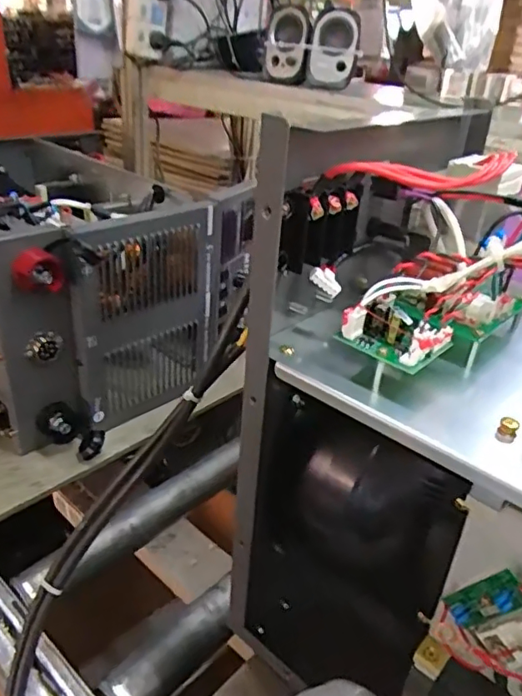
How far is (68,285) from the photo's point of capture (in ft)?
2.035

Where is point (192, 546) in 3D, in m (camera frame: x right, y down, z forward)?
(-0.108, 0.310, 0.884)

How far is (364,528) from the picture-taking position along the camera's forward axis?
0.439 m

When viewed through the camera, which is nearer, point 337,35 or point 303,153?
point 303,153

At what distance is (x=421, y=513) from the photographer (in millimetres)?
404

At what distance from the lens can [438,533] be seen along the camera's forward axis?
40.2 cm

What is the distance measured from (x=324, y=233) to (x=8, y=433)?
20.65 inches

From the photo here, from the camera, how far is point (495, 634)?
0.377 m

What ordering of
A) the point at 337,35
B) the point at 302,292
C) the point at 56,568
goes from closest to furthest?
the point at 302,292 < the point at 56,568 < the point at 337,35

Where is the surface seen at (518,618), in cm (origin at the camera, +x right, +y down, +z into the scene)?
(16.4, 17.3, 36.3)

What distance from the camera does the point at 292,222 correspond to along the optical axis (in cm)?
33.6

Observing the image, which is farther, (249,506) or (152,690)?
(152,690)

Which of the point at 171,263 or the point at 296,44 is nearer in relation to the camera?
the point at 171,263

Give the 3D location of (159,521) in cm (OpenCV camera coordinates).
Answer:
(-12.0, 20.5, 66.8)

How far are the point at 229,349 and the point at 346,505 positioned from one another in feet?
0.495

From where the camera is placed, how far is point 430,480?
38.6 centimetres

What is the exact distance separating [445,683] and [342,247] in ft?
1.241

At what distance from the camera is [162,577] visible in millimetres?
857

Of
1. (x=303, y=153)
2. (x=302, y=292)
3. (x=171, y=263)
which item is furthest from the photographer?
(x=171, y=263)

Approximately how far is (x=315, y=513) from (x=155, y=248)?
382 mm

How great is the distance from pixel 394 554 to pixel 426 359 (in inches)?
7.44

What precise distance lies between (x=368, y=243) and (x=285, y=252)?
9.9 centimetres

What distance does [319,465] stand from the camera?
434mm
